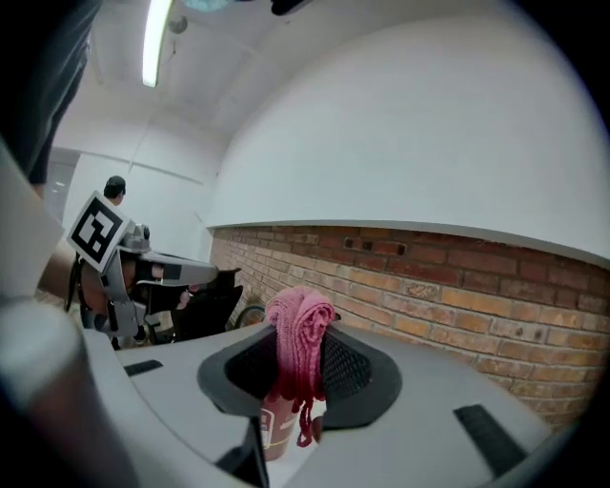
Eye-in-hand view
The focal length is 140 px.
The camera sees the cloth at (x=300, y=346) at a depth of 87 mm.
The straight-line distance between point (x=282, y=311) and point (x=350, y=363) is 54 mm.
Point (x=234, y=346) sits 64 mm from the camera.
